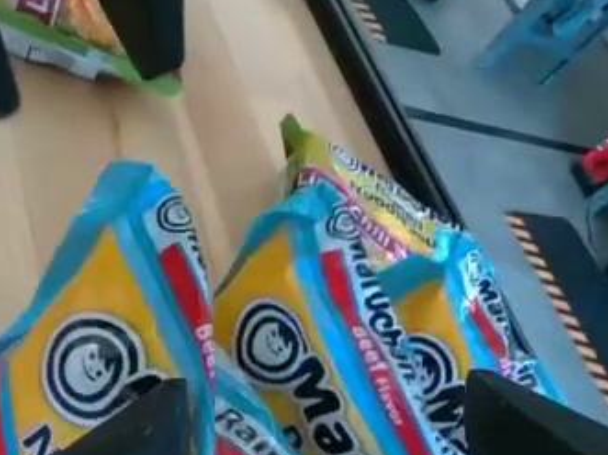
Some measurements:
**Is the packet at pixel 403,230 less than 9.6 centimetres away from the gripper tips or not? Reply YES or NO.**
NO

